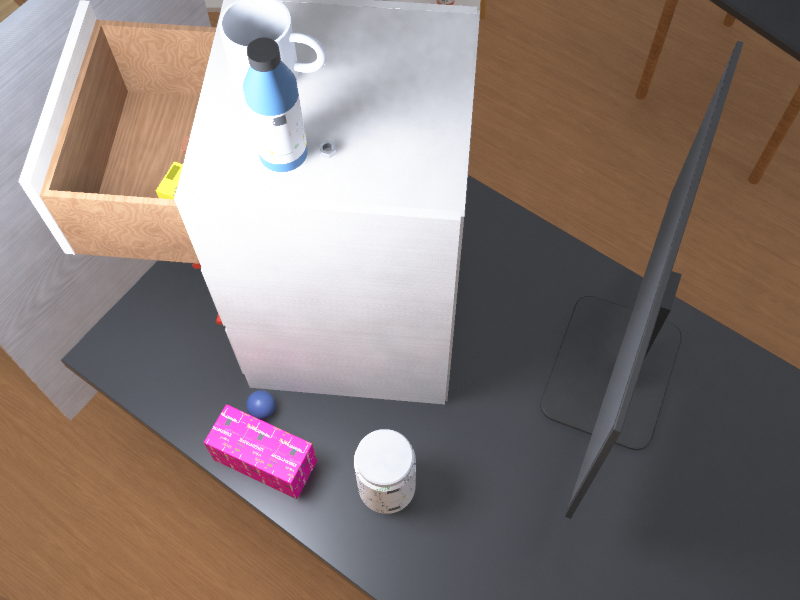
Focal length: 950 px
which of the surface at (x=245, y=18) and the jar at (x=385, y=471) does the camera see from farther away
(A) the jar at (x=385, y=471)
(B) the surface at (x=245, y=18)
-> (A) the jar at (x=385, y=471)
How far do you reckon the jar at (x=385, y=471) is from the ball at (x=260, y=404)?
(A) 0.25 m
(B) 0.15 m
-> (A) 0.25 m
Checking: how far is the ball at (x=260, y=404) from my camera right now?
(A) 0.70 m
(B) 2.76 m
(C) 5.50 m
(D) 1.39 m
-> (D) 1.39 m
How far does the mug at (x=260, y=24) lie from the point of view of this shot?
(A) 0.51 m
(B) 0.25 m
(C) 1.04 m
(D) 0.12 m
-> (C) 1.04 m
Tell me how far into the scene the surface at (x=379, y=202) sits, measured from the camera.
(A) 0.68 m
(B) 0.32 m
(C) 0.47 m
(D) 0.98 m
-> (D) 0.98 m
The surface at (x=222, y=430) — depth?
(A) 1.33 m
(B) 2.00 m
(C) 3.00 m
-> (A) 1.33 m
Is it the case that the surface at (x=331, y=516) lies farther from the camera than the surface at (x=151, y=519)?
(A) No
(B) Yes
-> (A) No
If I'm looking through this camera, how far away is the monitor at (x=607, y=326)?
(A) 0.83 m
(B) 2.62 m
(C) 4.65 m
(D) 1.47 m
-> (D) 1.47 m
